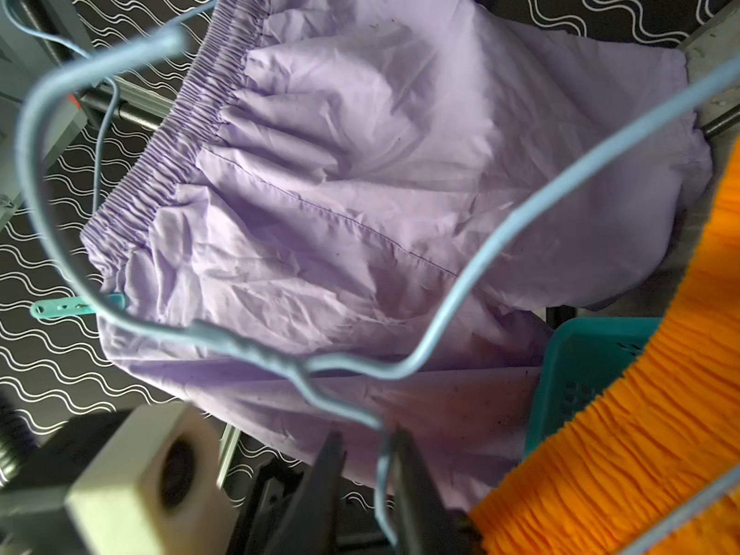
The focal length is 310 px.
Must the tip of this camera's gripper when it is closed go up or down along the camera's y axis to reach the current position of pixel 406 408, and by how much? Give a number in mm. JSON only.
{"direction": "down", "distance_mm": 62}

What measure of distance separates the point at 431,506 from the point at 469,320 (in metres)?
0.24

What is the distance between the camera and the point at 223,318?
0.776 feet

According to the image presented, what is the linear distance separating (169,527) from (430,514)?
0.08 meters

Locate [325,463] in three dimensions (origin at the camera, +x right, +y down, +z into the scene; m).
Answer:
(-0.011, 0.045, 0.081)

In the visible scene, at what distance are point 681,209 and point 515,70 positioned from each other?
0.22 meters

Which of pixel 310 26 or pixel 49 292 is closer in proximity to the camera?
pixel 310 26

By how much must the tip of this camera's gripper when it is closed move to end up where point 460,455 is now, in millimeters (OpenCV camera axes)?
(86, 110, 204)

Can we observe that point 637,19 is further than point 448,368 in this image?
Yes

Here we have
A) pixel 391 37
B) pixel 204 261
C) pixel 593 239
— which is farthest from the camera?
pixel 593 239

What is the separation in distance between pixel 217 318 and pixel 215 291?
19 millimetres

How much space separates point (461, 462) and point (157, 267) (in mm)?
312

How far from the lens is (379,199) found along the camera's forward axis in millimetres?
238

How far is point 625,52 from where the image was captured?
0.34m

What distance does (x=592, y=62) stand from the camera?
33.6 cm

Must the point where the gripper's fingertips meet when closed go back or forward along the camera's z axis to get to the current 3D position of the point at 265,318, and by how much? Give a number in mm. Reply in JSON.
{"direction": "forward", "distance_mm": 145}

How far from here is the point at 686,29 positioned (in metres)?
0.36

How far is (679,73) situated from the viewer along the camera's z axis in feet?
1.14

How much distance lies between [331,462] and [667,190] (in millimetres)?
397

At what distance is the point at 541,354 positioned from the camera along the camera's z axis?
12.51 inches

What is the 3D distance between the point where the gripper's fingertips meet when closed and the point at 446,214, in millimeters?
185

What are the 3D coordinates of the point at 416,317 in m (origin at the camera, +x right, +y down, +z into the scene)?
(0.043, 0.034, 0.284)

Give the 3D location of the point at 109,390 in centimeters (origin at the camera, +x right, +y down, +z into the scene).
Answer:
(-49.4, 19.9, 59.2)

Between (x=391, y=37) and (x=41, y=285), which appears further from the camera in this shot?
(x=41, y=285)

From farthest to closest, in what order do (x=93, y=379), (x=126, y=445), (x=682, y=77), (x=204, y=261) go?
(x=93, y=379)
(x=682, y=77)
(x=204, y=261)
(x=126, y=445)

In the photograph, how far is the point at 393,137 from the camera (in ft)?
0.85

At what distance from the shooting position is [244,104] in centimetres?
24.9
